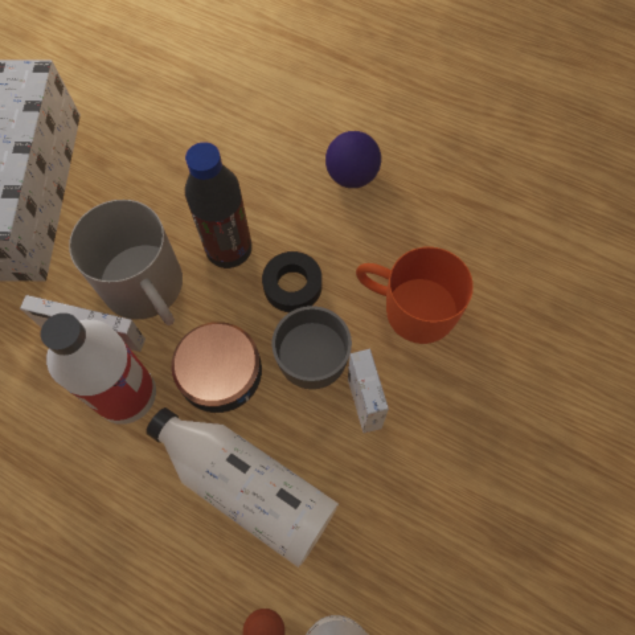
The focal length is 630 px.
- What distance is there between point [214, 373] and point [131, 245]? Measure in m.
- 0.189m
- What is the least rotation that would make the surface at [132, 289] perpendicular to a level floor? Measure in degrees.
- 0 deg
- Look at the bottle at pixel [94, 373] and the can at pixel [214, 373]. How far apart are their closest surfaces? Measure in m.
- 0.023m
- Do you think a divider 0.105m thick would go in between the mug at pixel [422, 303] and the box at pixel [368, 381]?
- Nope
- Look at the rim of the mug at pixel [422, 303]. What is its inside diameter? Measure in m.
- 0.076m
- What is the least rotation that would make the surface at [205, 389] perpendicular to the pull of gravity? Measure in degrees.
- 0 deg
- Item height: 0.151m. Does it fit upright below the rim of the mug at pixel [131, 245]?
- Nope
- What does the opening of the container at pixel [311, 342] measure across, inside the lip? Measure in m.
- 0.070m
